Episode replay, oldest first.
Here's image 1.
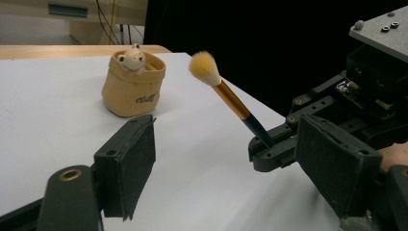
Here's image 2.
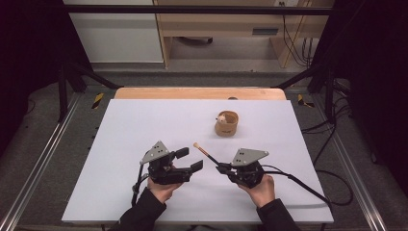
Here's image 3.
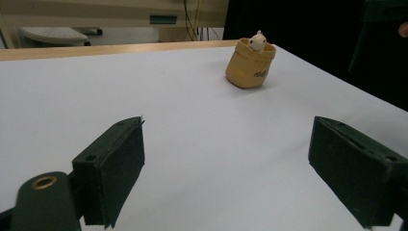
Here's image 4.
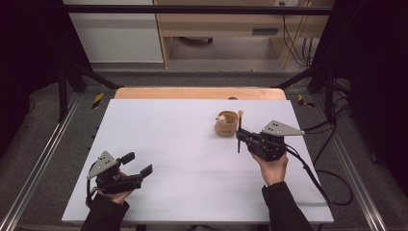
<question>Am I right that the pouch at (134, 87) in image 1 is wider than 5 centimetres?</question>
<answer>yes</answer>
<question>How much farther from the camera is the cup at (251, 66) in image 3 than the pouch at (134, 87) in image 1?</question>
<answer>9.6 centimetres</answer>
